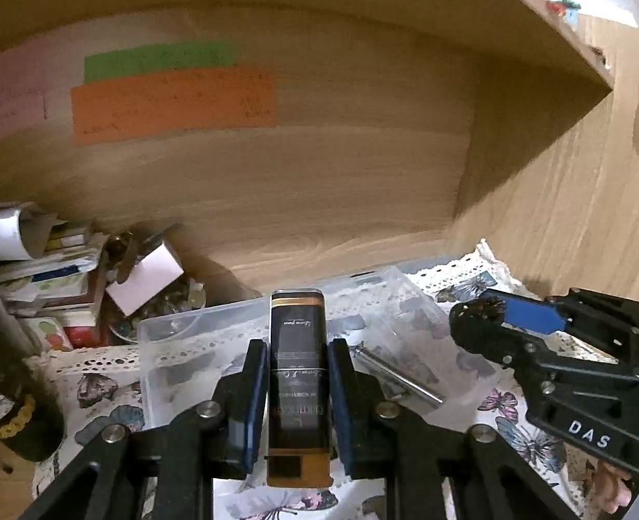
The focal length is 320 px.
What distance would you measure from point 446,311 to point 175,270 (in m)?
0.328

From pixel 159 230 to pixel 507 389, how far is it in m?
0.418

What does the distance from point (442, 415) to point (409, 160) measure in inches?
12.61

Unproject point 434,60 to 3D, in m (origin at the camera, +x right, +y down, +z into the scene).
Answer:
(0.156, -0.263, 0.341)

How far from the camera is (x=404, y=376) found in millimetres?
280

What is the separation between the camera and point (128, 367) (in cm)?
23.9

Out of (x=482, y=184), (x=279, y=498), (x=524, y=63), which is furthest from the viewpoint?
(x=482, y=184)

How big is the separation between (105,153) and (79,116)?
0.049 meters

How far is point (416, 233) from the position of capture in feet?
1.613

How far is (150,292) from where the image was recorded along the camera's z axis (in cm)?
25.9

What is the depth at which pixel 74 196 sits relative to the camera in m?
0.245

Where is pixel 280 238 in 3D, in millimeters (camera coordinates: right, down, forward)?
(-47, -27, 388)

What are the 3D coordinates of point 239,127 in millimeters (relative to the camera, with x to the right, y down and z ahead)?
(-79, -135, 296)

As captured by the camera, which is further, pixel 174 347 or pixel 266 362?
pixel 174 347

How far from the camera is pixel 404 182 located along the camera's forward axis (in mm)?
428

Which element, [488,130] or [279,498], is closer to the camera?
[279,498]

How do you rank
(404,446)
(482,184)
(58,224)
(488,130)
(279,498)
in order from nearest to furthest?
1. (404,446)
2. (279,498)
3. (58,224)
4. (488,130)
5. (482,184)

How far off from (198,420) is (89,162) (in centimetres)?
29.0

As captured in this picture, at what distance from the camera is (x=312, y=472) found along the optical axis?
91 mm

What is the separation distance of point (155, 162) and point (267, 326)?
207 millimetres

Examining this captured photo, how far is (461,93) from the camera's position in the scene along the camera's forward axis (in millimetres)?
386

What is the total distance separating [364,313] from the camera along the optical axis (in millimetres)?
374

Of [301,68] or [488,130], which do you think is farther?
[488,130]
